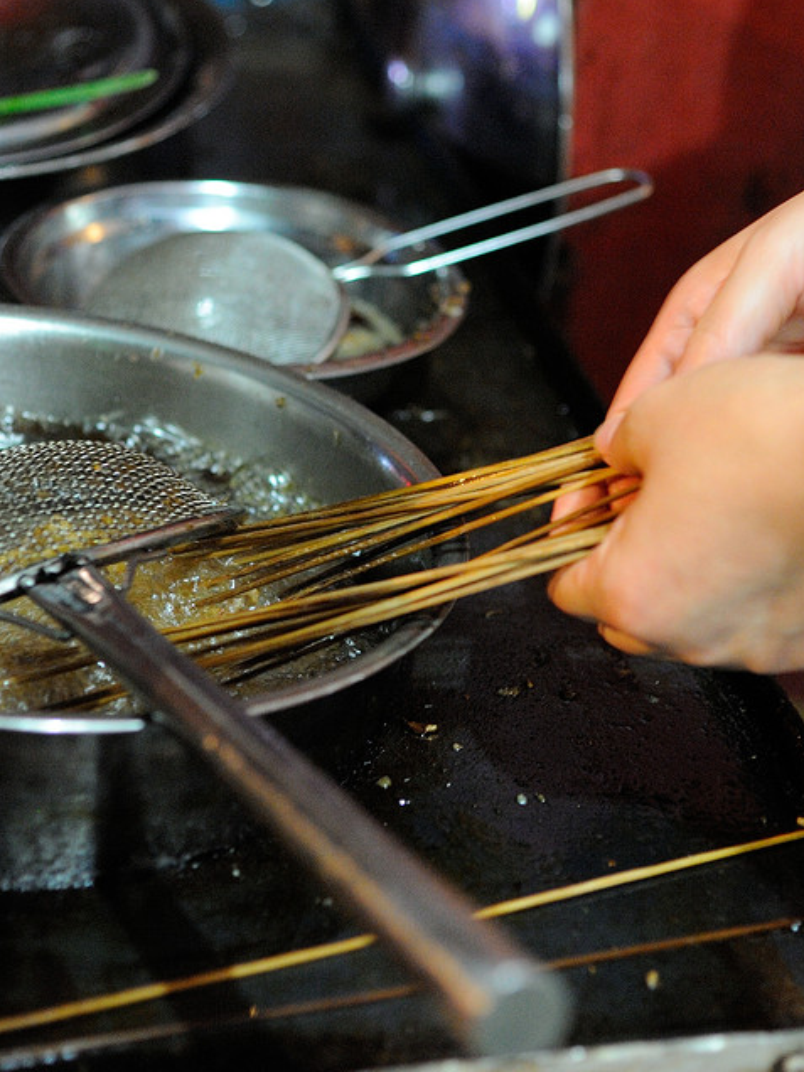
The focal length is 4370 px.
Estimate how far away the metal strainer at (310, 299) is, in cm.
131.9
